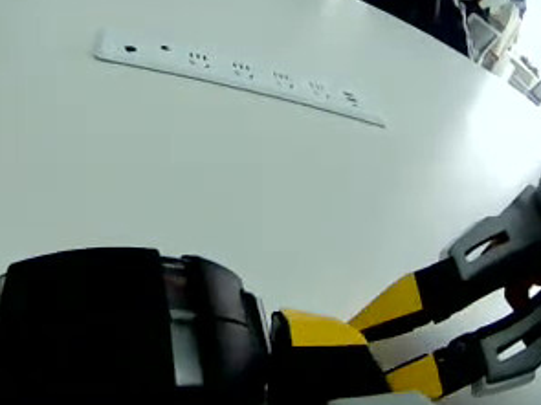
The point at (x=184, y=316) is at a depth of 77 millimeters.
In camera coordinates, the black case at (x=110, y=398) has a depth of 62 millimeters.
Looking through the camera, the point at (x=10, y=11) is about 262 millimeters away.
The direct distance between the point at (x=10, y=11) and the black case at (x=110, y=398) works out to 356 millimeters.
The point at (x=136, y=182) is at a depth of 204 millimeters.
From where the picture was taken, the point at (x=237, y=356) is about 85 millimeters away.
